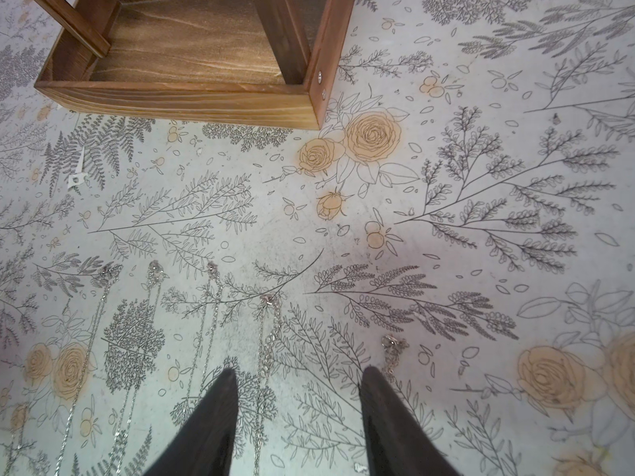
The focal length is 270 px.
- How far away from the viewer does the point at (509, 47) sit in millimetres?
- That's 181 mm.
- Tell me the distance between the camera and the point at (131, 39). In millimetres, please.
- I'd say 271 mm.
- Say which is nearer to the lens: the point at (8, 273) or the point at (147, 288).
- Closer: the point at (147, 288)
